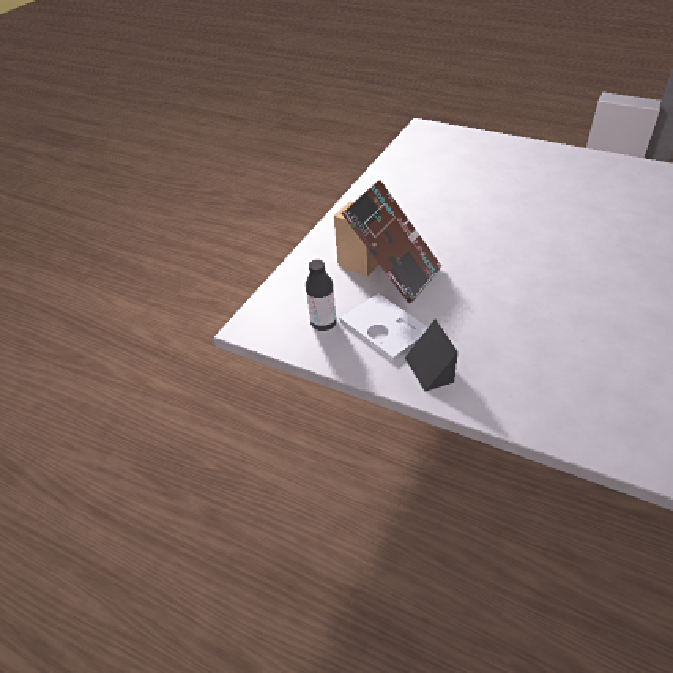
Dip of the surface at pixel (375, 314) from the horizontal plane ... 0°
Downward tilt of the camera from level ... 44°
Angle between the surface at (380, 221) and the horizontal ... 47°
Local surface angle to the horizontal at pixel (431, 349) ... 54°
